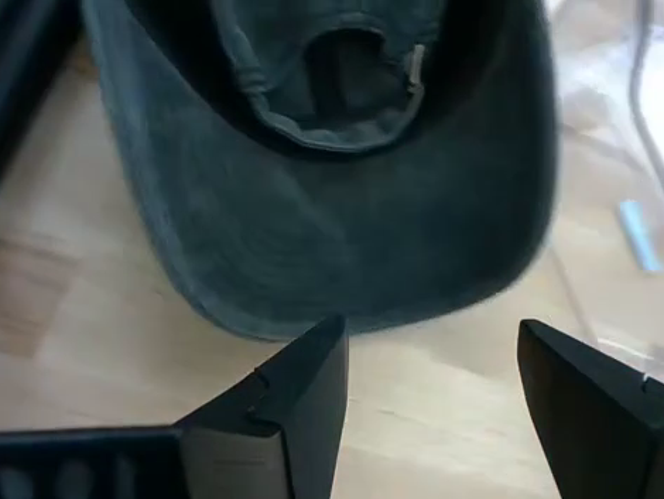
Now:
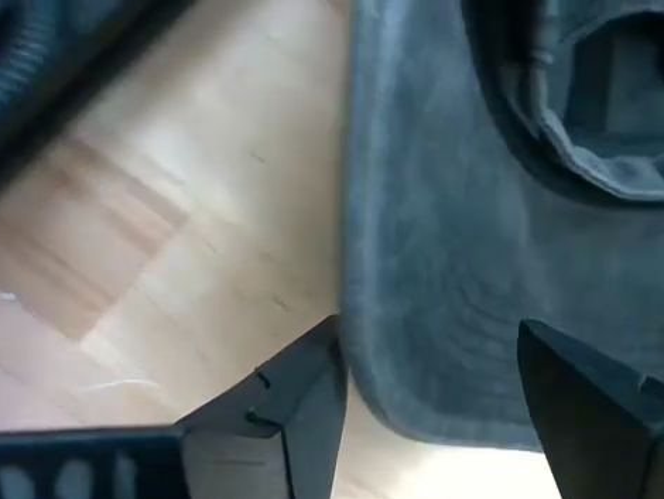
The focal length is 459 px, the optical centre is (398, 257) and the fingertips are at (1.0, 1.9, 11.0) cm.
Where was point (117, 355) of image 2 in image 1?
[62, 358]
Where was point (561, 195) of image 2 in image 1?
[322, 162]
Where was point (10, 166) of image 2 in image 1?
out of view
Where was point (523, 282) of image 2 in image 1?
[313, 225]
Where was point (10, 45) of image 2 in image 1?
out of view
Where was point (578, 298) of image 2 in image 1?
[358, 224]
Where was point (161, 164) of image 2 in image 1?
[50, 233]
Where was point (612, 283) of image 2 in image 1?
[377, 207]
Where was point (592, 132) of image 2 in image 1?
[327, 116]
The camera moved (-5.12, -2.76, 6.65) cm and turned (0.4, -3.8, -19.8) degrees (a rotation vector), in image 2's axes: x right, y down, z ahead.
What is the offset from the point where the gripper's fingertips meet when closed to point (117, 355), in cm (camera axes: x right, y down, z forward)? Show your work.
In image 1: (62, 358)
Lens distortion: small
Corrected for the turn = (62, 358) rotated by (-0.4, 3.8, 19.8) degrees = (92, 247)
Parallax in y = 247 - 355 = -108 px
Pixels from centre = 247 - 257 = -10 px
Depth = (focal length * move down - pixels from centre * move ahead) / parallax = (459 * (-2.76) - (-10) * 6.65) / (-108) = (-1266.84 - (-66.5)) / (-108) = -1200.34 / (-108) = 11.1 cm
Right of the camera = (x - centre x) * depth / focal length = (117 - 398) * 11.1 / 459 = -6.8 cm
Down from the camera = (y - centre y) * depth / focal length = (355 - 257) * 11.1 / 459 = 2.4 cm
Offset = (right, down, depth) - fingertips = (-6.8, 2.4, 11.1) - (1.0, 1.9, 11.0) = (-7.8, 0.5, 0.1) cm
If I closed now, would that point be between the fingertips? no
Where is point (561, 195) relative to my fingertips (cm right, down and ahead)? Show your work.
In image 1: (322, 162)
Lens distortion: small
Corrected for the turn = (322, 162) rotated by (-0.4, 3.8, 19.8) degrees = (388, 151)
Parallax in x = 388 - 561 = -173 px
Pixels from centre = 388 - 398 = -10 px
Depth = (focal length * move right - pixels from centre * move ahead) / parallax = (459 * (-5.12) - (-10) * 6.65) / (-173) = (-2350.08 - (-66.5)) / (-173) = -2283.58 / (-173) = 13.2 cm
Right of the camera = (x - centre x) * depth / focal length = (561 - 398) * 13.2 / 459 = 4.7 cm
Down from the camera = (y - centre y) * depth / focal length = (195 - 257) * 13.2 / 459 = -1.8 cm
Offset = (right, down, depth) - fingertips = (4.7, -1.8, 13.2) - (1.0, 1.9, 11.0) = (3.7, -3.7, 2.2) cm
If I closed now, would that point be between the fingertips? no
